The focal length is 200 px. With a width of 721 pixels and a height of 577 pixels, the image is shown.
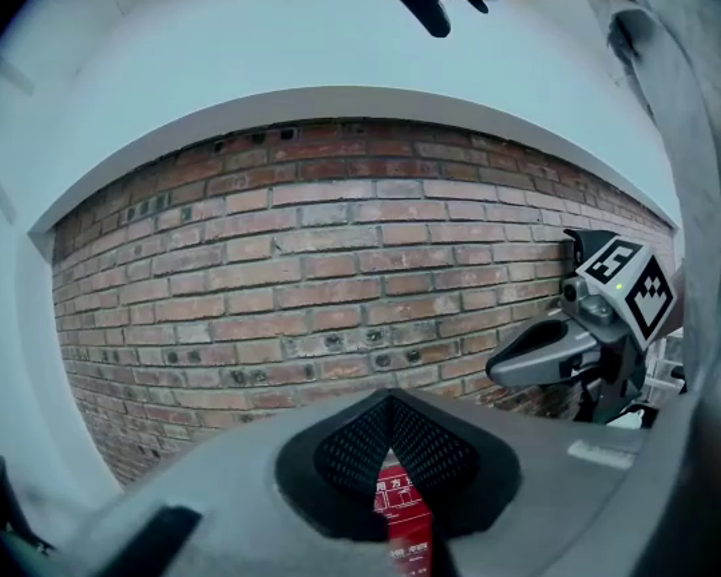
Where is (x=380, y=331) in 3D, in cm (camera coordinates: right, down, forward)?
(4.6, 9.9, 45.7)

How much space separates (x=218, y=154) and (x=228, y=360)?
519 millimetres

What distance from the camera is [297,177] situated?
437mm

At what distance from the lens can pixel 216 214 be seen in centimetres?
42.5

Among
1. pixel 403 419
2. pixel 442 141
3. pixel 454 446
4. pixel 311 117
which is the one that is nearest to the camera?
pixel 454 446

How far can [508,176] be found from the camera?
0.472m

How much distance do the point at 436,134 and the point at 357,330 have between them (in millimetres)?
563

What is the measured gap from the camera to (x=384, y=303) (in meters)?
0.455

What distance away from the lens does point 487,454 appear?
4.0 cm

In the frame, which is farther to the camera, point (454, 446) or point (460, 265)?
point (460, 265)

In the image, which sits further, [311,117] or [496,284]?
[496,284]

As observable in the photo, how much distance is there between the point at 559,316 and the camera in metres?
0.151

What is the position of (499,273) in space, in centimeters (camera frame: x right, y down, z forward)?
(37.8, -4.2, 47.4)

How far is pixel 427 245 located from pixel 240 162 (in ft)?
1.673

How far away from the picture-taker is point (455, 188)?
18.18 inches

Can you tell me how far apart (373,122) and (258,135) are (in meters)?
0.298

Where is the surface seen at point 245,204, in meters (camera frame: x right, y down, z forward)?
(-0.273, -0.198, 0.430)

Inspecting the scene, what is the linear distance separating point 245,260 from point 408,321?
15.90 inches

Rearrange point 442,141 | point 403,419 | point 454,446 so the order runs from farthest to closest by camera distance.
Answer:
1. point 442,141
2. point 403,419
3. point 454,446

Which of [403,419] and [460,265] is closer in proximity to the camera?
[403,419]

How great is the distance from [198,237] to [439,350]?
0.655 metres

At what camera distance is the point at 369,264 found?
451mm

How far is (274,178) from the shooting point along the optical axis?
1.421 feet
